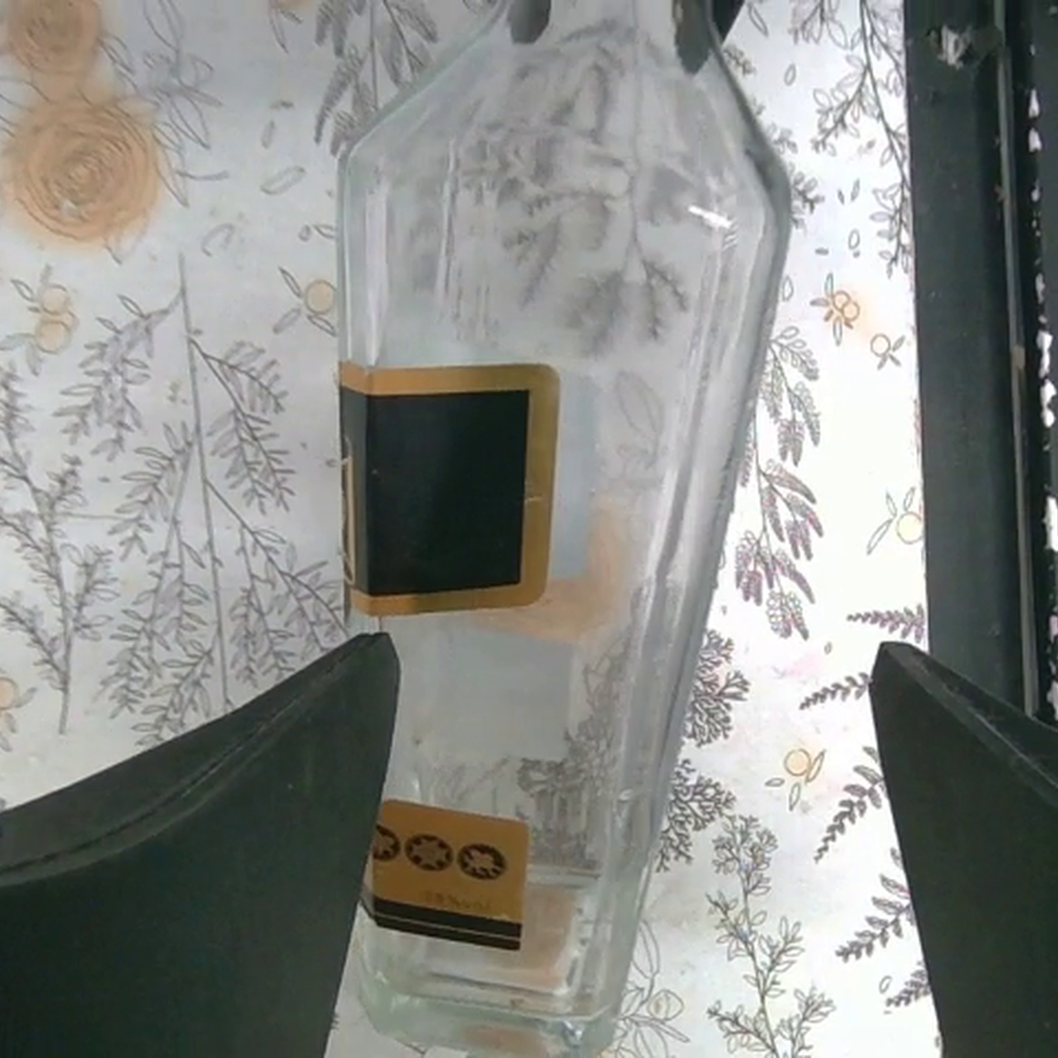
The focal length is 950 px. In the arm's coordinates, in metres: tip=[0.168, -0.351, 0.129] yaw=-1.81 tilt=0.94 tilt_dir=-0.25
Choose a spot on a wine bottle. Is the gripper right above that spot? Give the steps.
Wine bottle: pixel (567, 188)
Spot straight below the gripper: (640, 633)
Offset right in the image ≈ -0.011 m
Offset up in the image ≈ 0.072 m
Image right, in the arm's axes = (cos(yaw), sin(yaw)) = (cos(-1.81), sin(-1.81)) = (-0.237, -0.972)
Image up, in the arm's axes = (-sin(yaw), cos(yaw)) = (0.972, -0.237)
Move = offset right · image right + offset up · image up = -0.011 · (-0.237, -0.972) + 0.072 · (0.972, -0.237) = (0.073, -0.006) m
Goal = tip + move = (0.168, -0.351) + (0.073, -0.006) = (0.241, -0.357) m
Length of the move = √(0.073² + (-0.006)²) = 0.073 m
Lined up (within 0.02 m)? 0.073 ≥ 0.02, so no
